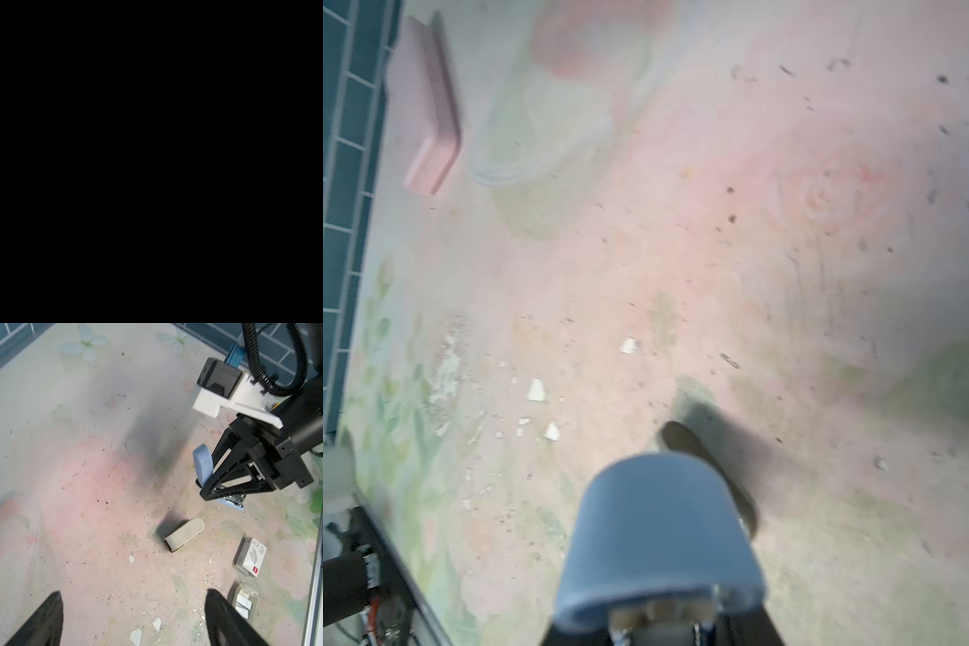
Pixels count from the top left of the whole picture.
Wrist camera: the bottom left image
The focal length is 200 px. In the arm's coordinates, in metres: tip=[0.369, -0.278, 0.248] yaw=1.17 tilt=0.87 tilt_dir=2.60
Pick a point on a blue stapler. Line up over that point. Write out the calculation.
Blue stapler: at (203, 463)
Where the gripper would land: (106, 580)
Gap right in the image: about 0.099 m
Gap up in the image: about 0.117 m
Image right, in the arm's axes = (cos(yaw), sin(yaw)) = (cos(1.17), sin(1.17)) = (0.390, 0.921)
Image up, in the arm's axes = (-sin(yaw), cos(yaw)) = (-0.921, 0.390)
Move = gap right * image right + gap up * image up = 0.099 * (0.390, 0.921) + 0.117 * (-0.921, 0.390) = (-0.069, 0.137) m
Goal = tip + move = (0.369, -0.278) + (-0.069, 0.137) = (0.300, -0.141) m
Distance to move = sqrt((-0.069)^2 + 0.137^2) = 0.153 m
Lined up to begin with (within 0.02 m)? 0.153 >= 0.02, so no
